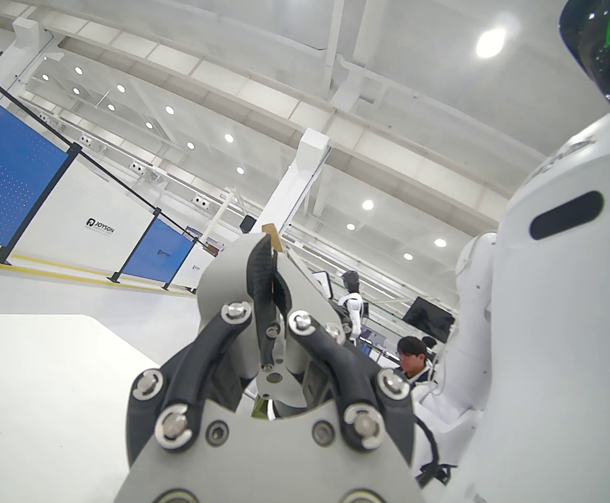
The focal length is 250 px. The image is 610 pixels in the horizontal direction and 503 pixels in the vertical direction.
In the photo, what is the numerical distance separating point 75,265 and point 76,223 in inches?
21.53

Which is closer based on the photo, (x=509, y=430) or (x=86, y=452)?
(x=509, y=430)

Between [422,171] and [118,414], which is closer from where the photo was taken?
[118,414]

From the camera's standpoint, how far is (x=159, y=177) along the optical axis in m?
5.804

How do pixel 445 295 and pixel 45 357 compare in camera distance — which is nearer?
pixel 45 357

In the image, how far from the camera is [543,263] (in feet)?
0.725

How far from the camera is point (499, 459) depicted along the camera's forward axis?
175 mm

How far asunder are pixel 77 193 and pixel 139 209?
2.838ft

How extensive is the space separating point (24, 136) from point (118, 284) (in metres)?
1.984

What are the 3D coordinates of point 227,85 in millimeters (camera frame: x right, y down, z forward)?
(-1301, -2819, 4112)

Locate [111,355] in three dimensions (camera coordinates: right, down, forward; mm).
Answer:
(-442, 239, 510)

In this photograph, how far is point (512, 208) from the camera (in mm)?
275

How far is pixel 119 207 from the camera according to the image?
8.626ft

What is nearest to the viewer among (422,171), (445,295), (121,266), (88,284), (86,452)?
(86,452)

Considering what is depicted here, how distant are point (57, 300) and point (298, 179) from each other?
127.18 inches

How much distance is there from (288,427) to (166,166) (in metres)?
7.188

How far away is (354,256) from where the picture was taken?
247.53 inches

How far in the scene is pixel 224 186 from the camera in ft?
20.370

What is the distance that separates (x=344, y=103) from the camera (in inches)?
138.60

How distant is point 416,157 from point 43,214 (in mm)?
4451

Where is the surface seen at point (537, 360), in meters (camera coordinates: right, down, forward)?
(0.179, 0.083, 0.194)

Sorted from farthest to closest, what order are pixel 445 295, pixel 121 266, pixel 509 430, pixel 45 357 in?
pixel 445 295 → pixel 121 266 → pixel 45 357 → pixel 509 430

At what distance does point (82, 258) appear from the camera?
2.443 m
